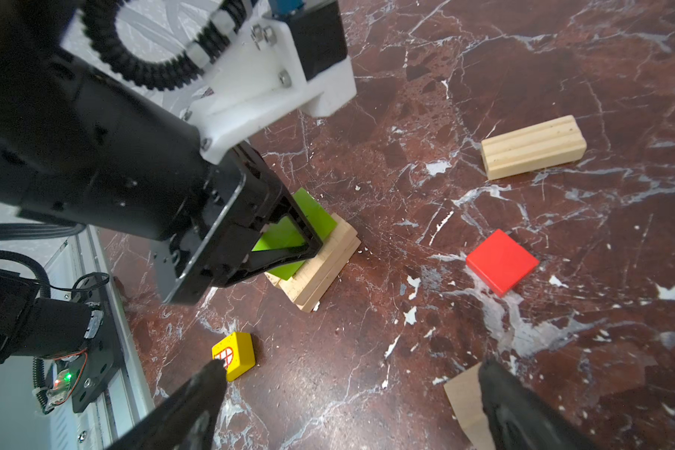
[INFO] fingertip distance (the yellow cube @ column 233, row 350) (cm): 17.0
[INFO] L/R of the red cube @ column 500, row 261 w.r.t. gripper: right
[INFO] the red cube @ column 500, row 261 along-axis offset from the jaw tips (cm): 7.5
